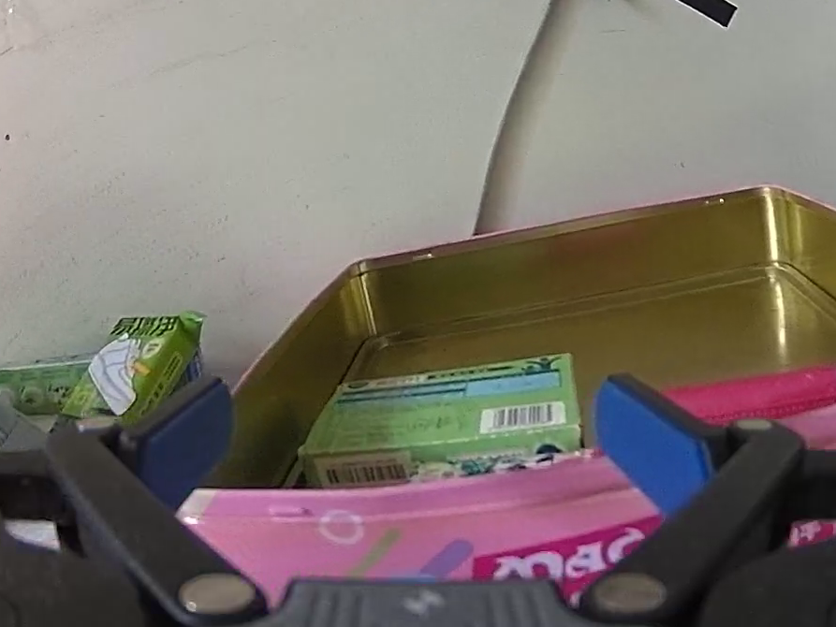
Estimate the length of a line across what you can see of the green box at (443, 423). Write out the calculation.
Physical size ≈ 12.5 cm
Edges: (303, 442), (579, 405)
Size in pixels = √((579 - 303)² + (442 - 405)²) = 278 px
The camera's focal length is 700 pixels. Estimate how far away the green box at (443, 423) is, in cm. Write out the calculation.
Depth = focal length × physical size / size in pixels = 700 × 12.5 / 278 = 31.5 cm
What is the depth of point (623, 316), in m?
0.442
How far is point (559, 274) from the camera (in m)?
0.465
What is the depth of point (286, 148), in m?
0.484
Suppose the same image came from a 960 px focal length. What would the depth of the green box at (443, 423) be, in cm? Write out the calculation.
Depth = focal length × physical size / size in pixels = 960 × 12.5 / 278 = 43.2 cm
